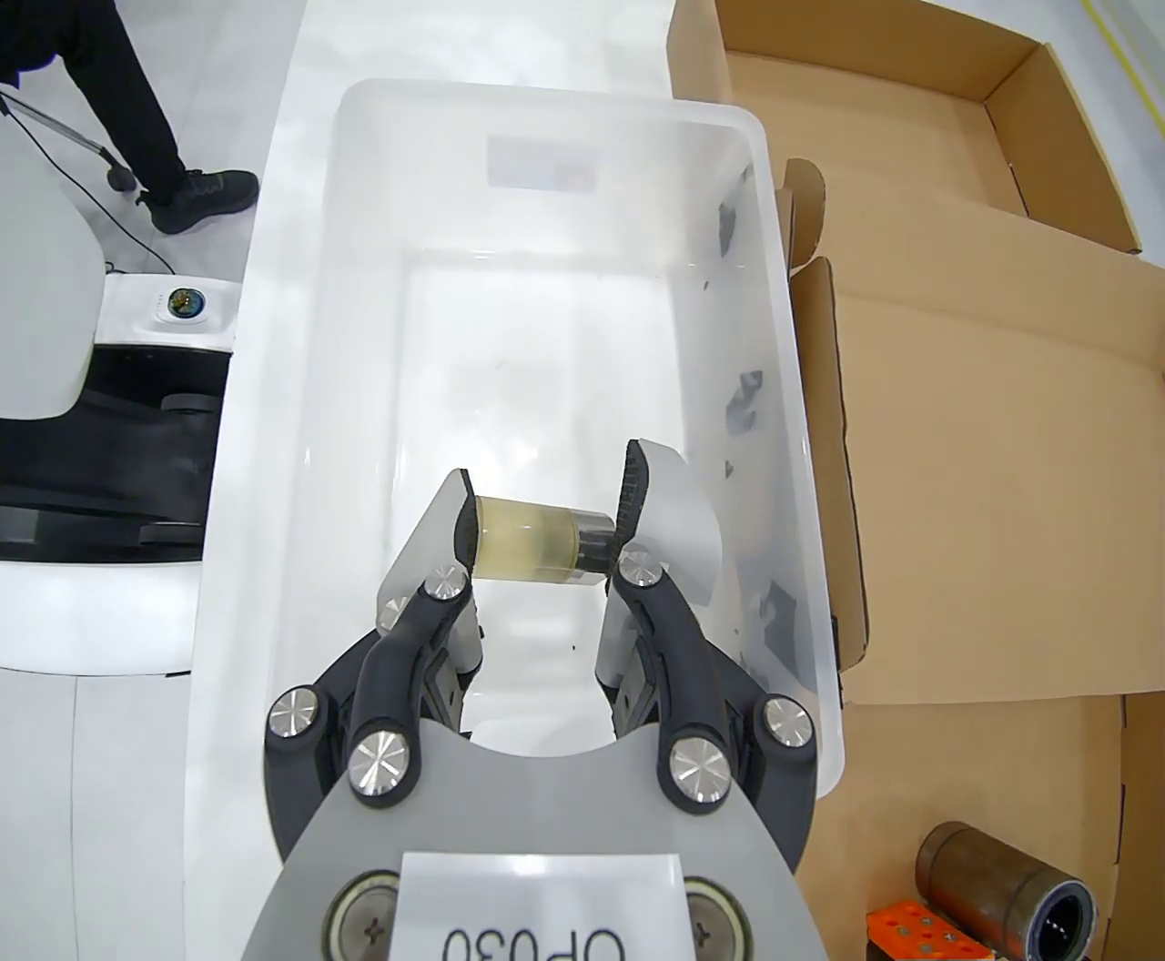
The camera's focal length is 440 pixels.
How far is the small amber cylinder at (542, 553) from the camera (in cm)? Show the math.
Physical size ≈ 2.2 cm
Edge pixels: (541, 582), (545, 505)
Apparent size = √((545 − 541)² + (582 − 505)²) = 77 px
Distance = focal length × physical size / apparent size = 440 × 2.2 / 77 = 12.6 cm
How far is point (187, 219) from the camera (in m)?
1.047
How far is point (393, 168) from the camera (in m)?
0.231
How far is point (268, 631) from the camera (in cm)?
23.5
